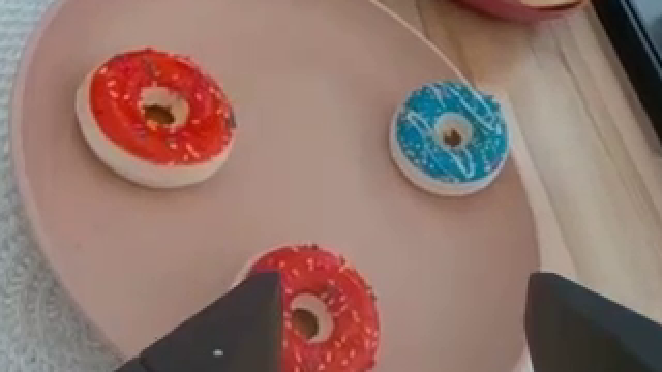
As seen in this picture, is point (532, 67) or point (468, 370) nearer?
point (468, 370)

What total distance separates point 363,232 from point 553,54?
0.230 meters

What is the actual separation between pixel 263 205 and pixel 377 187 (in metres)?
0.051

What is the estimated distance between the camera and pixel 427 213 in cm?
26.7

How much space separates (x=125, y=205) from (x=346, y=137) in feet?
0.317

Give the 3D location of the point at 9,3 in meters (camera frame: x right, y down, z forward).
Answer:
(-0.110, -0.062, 0.233)

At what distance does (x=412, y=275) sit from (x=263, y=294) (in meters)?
0.159

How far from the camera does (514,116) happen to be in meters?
0.354

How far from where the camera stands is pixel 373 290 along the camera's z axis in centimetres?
23.5

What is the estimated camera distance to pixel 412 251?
25.5cm

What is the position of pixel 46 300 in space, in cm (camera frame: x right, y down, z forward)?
(-7.8, 3.2, 18.7)

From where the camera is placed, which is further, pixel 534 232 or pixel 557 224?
pixel 557 224

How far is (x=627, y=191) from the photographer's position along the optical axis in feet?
1.220

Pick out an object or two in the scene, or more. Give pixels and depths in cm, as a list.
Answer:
- blue donut [449,137]: 27.0 cm
- salmon plate [67,17]: 21.0 cm

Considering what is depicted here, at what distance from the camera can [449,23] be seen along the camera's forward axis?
369 millimetres

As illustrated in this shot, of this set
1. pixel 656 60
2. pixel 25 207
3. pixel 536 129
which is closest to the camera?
pixel 25 207

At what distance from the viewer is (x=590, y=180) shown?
35.8 cm

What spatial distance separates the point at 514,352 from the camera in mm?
223
